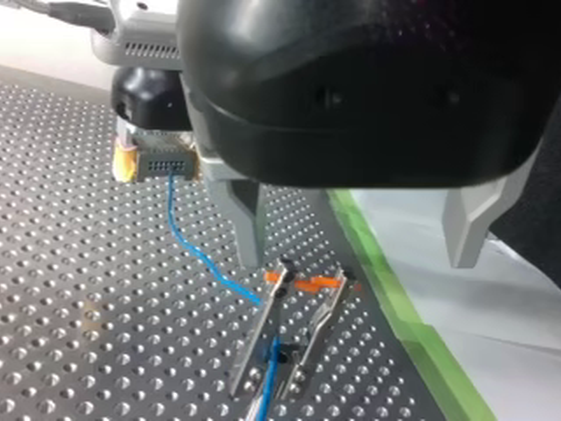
| pixel (83, 60) depth estimate | 34.6 inches |
| pixel (79, 179) range from camera | 21.1 inches |
| Distance (pixel (535, 264), pixel (83, 60)) | 30.4 inches |
| distance camera to pixel (167, 218) | 20.5 inches |
| 3D distance between pixel (116, 239) and pixel (167, 218) | 2.6 inches |
| deeper object, pixel (155, 327) vs pixel (535, 264) | pixel (535, 264) |
| viewer distance to pixel (116, 239) | 18.3 inches |
